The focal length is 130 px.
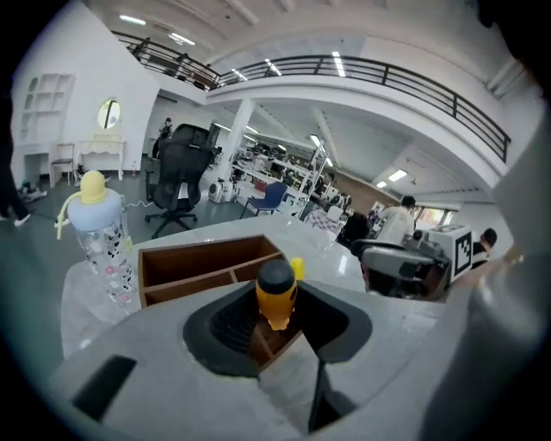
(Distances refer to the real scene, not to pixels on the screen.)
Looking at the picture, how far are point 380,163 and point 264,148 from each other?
385.0cm

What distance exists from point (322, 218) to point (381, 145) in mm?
2543

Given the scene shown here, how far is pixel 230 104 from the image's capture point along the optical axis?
315.7 centimetres

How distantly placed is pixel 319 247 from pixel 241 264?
24.88 inches

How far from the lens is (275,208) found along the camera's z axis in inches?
84.07

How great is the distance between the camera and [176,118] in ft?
10.997

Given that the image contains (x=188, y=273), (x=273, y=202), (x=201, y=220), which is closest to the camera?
(x=188, y=273)

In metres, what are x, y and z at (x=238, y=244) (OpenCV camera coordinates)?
(-0.062, 0.047, 0.210)

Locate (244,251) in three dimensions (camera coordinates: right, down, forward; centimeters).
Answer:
(-5.8, 6.5, 22.7)

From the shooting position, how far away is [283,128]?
168.42 inches

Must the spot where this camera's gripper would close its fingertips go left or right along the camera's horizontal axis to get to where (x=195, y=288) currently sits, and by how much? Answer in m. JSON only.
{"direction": "left", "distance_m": 0.095}

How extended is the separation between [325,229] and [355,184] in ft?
11.610

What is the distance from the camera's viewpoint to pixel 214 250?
0.598 feet

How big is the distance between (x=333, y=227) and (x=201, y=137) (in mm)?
2660

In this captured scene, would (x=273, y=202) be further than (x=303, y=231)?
Yes

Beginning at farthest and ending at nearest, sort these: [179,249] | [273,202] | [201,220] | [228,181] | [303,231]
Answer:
[228,181] → [273,202] → [201,220] → [303,231] → [179,249]

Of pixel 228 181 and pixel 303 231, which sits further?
pixel 228 181

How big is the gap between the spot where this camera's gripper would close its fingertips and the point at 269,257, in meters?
0.086

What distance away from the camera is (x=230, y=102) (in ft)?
9.538

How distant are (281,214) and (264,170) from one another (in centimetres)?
247.9

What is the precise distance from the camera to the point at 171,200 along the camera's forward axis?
1.042 meters

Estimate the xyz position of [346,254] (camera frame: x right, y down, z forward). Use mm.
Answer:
(466, 252, 776)

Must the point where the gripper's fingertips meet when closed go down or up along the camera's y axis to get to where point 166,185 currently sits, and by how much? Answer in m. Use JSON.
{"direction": "up", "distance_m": 0.340}

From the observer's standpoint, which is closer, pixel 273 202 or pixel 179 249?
pixel 179 249

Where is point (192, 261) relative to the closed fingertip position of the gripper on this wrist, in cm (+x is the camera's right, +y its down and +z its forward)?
(-12.8, 1.2, 5.3)

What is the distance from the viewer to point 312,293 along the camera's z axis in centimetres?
7.4

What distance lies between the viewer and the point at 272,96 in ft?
6.763
